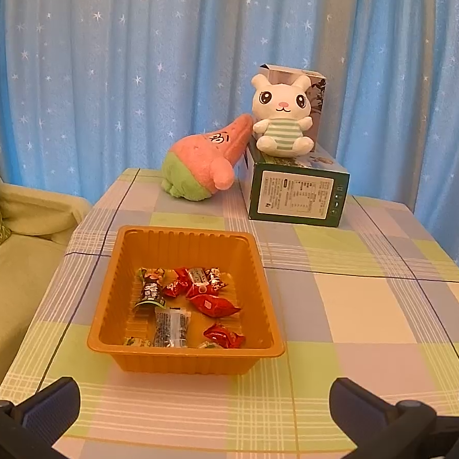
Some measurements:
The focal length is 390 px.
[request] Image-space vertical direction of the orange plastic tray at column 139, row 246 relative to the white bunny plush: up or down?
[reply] Down
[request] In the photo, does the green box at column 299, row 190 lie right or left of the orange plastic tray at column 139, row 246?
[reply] Right
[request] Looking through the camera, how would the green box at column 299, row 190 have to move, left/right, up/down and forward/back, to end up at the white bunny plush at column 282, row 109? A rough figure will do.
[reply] Left by 2in, then up by 6in, then back by 2in
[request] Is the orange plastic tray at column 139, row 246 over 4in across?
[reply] Yes
